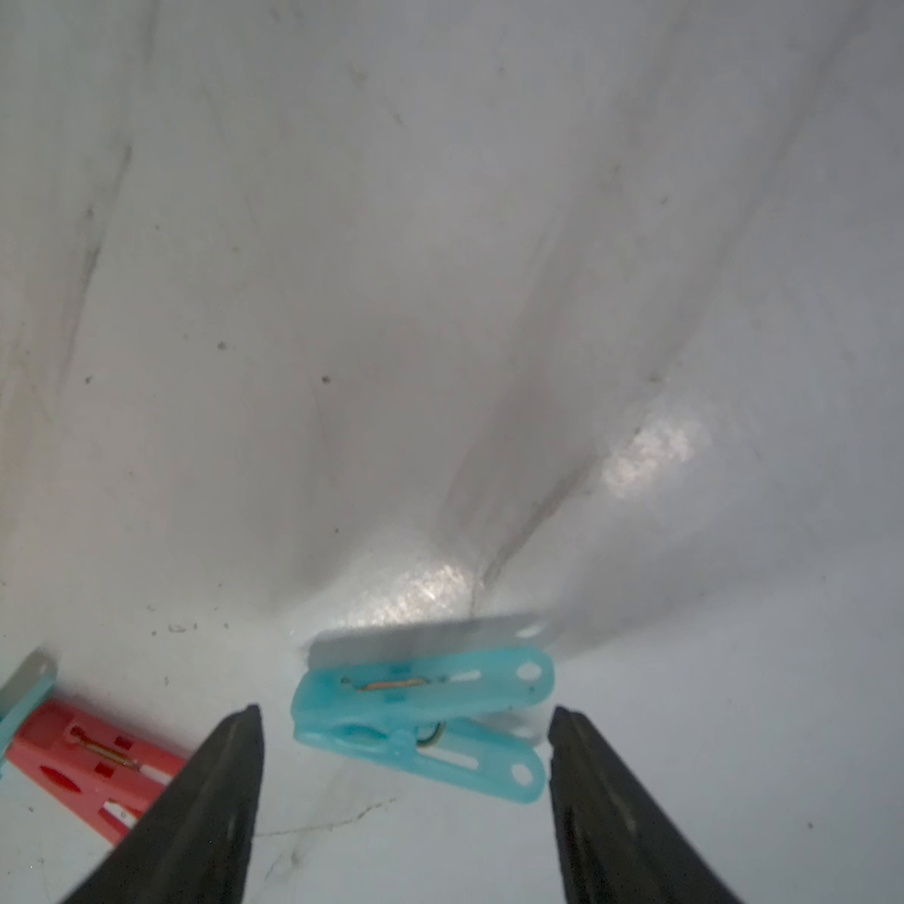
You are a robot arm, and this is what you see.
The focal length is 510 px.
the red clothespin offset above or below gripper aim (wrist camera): 3.4 cm down
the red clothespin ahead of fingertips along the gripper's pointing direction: 1.7 cm
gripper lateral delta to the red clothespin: 7.9 cm to the left
